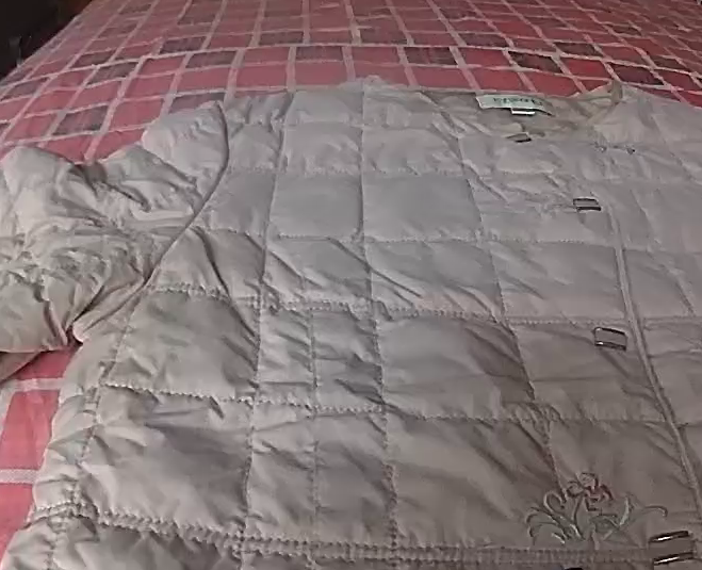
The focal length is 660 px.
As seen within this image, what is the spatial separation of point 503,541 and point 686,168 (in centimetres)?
29.5

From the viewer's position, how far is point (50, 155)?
0.355 metres

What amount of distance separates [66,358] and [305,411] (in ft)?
0.394

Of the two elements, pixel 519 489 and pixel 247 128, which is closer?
pixel 519 489

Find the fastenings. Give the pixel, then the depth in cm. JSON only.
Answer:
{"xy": [610, 336], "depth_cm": 25.3}

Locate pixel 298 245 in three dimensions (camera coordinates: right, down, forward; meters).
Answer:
(-0.024, -0.018, 0.300)

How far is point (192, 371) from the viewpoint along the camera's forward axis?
0.232 m

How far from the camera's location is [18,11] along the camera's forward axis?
73.21 inches

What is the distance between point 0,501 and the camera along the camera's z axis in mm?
209

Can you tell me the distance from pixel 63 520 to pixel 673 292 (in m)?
0.266

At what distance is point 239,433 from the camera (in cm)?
21.1

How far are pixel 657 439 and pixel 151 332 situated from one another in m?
0.194

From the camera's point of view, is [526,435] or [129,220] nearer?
[526,435]

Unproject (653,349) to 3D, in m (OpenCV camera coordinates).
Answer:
(0.124, 0.022, 0.246)

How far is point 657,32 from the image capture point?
2.161ft

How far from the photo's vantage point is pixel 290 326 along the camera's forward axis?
255mm

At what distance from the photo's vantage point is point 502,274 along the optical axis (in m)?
0.285

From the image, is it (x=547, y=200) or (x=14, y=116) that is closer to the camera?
(x=547, y=200)
